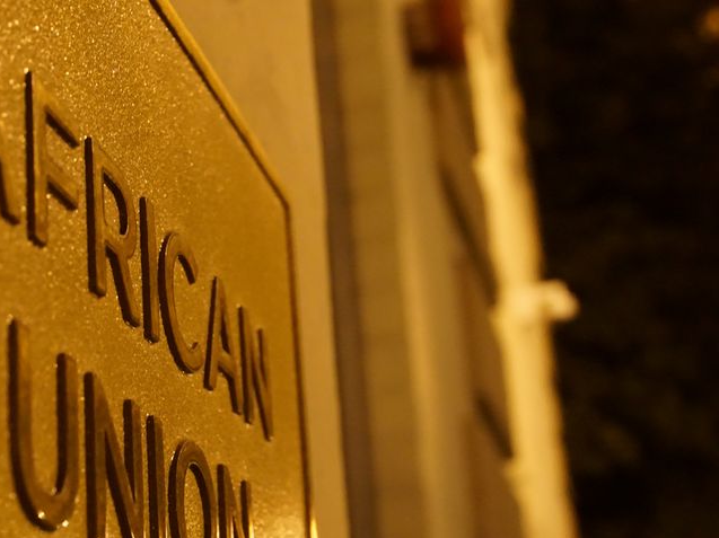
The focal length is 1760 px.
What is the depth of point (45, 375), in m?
0.440
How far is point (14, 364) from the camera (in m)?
0.421
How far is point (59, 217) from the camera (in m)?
0.460
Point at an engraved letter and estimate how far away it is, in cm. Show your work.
Position in the image: (22, 434)
Edge pixels: (22, 324), (53, 529)
Span in pixels = √((53 − 22)² + (529 − 324)²) = 207 px
Physical span ≈ 5.0 cm
Depth = focal length × physical span / span in pixels = 1760 × 5.0 / 207 = 42.5 cm
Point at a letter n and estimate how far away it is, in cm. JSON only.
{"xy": [114, 472], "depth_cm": 47.5}
